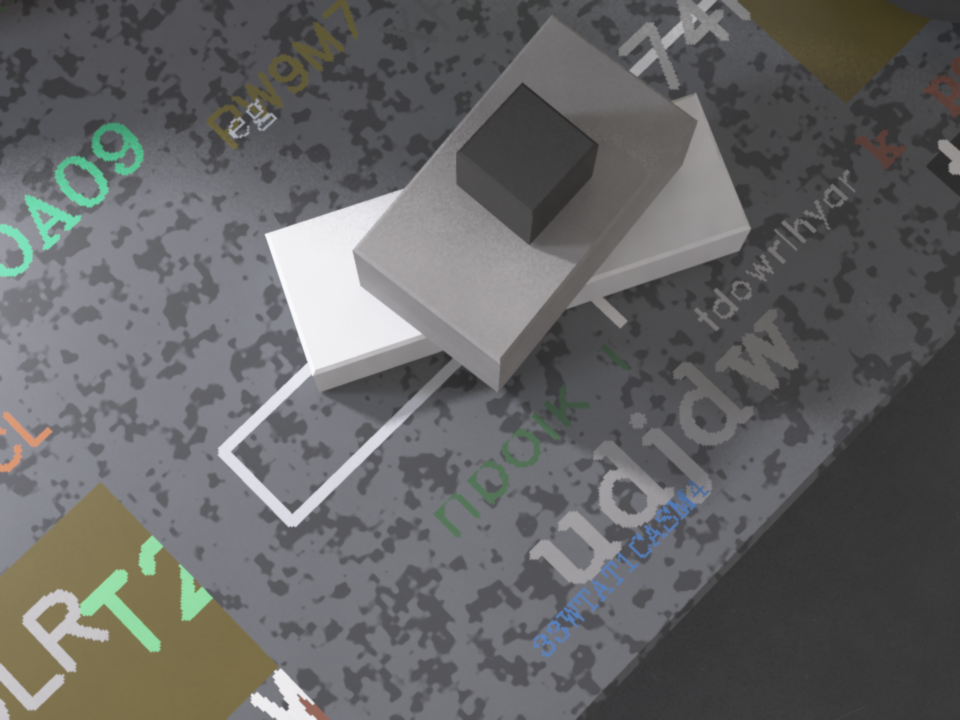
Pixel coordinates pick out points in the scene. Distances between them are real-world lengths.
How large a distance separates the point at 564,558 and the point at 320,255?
10.3 centimetres

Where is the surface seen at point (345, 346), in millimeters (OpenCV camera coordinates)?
(-35, -4, 442)

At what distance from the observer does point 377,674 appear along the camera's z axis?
444mm

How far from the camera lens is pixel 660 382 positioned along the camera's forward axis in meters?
0.46

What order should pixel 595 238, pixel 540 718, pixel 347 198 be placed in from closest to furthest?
pixel 595 238, pixel 540 718, pixel 347 198

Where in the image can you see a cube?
(525, 163)

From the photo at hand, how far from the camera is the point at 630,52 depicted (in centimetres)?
48.5

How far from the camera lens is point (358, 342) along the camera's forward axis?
0.44 metres

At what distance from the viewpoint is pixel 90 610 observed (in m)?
0.45

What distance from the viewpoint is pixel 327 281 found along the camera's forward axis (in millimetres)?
446

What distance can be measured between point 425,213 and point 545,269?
0.03 metres

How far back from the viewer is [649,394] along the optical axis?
1.515ft

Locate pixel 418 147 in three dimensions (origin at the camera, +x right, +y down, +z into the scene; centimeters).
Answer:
(-1.7, -6.0, 47.8)

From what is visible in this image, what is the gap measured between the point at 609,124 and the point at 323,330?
3.61 inches

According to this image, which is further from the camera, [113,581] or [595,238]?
[113,581]

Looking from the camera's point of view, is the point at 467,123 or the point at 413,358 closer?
the point at 467,123

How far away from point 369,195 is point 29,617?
14.7 cm

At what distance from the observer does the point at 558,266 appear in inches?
16.22
